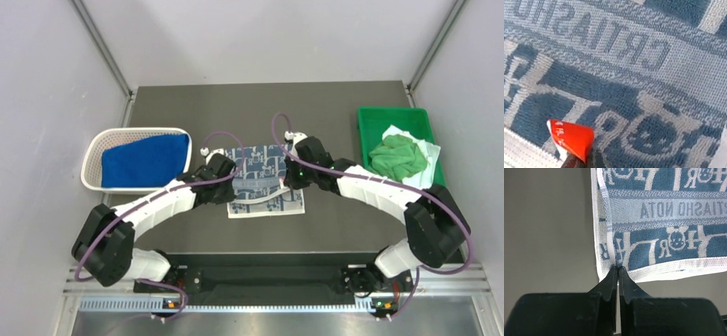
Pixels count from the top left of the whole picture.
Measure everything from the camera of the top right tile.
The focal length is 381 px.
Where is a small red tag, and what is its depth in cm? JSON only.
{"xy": [571, 137], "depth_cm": 13.2}
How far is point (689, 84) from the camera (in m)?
0.198
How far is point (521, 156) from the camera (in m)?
0.224
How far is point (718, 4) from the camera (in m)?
0.188
